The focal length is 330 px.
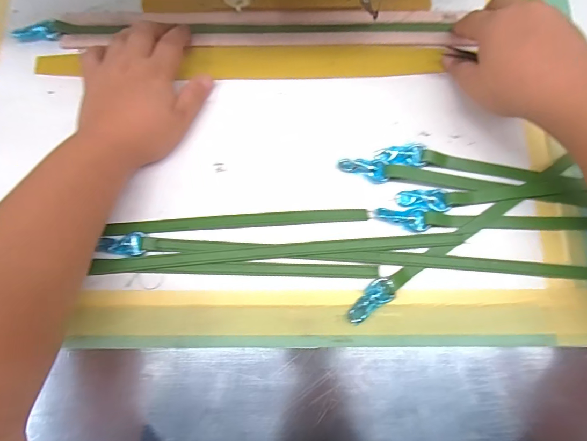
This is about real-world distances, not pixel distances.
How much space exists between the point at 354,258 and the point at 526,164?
202mm

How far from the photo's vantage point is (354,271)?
31.9 centimetres

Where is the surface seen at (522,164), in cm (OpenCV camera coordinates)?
(23.3, -5.7, 33.7)

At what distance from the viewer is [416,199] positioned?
32.6 centimetres

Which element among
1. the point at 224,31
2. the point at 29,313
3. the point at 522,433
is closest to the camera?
the point at 29,313

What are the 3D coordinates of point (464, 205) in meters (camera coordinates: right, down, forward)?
(0.168, -0.015, 0.325)

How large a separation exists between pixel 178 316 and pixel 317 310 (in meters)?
0.132

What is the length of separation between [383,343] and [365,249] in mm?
86

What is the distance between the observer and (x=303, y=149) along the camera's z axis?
35.0 centimetres

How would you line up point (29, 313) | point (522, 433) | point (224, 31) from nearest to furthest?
point (29, 313) < point (522, 433) < point (224, 31)

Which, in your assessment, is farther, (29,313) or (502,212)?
(502,212)

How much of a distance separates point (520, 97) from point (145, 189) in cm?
34.5

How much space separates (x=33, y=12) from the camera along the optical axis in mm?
378

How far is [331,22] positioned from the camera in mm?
372

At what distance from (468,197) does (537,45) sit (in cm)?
13.4

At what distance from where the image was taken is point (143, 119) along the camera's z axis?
311 mm

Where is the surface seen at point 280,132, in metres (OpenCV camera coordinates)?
(-0.014, -0.093, 0.350)

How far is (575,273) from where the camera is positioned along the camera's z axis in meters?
0.315

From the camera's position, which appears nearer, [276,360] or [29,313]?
[29,313]

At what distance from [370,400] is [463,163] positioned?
24.7 centimetres

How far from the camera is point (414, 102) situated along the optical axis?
34.5 centimetres

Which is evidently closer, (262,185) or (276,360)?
(276,360)

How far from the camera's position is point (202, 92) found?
338 mm
